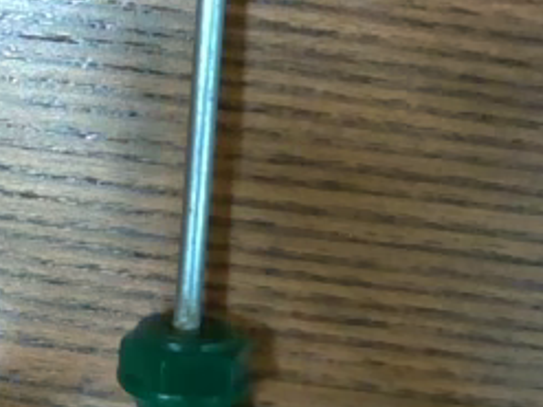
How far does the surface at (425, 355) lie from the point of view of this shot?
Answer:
From the lens, the surface at (425, 355) is about 0.093 metres away.
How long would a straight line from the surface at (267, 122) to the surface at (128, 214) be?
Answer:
Between the surface at (267, 122) and the surface at (128, 214), the distance is 0.021 metres.
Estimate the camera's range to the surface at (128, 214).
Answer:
Along the camera's viewing axis, the surface at (128, 214) is 0.090 metres out.
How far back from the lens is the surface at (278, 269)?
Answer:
The surface at (278, 269) appears at a camera distance of 0.091 metres.
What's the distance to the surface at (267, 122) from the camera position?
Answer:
The surface at (267, 122) has a depth from the camera of 0.088 metres.
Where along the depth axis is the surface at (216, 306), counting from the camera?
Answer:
The distance between the lens and the surface at (216, 306) is 0.092 metres.
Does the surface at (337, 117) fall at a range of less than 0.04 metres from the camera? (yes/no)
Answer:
no
